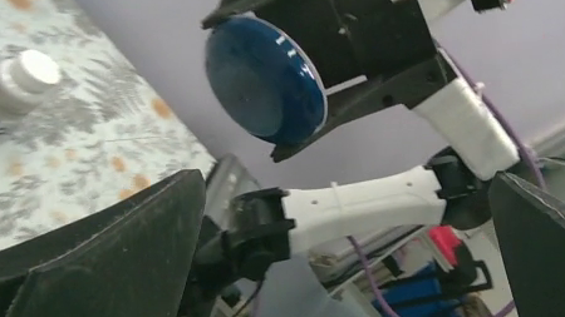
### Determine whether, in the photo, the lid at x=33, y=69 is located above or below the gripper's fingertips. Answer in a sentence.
In the photo, the lid at x=33, y=69 is above the gripper's fingertips.

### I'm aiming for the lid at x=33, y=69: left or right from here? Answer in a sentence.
Relative to my fingers, the lid at x=33, y=69 is on my left.

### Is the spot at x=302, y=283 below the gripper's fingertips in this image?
Yes.

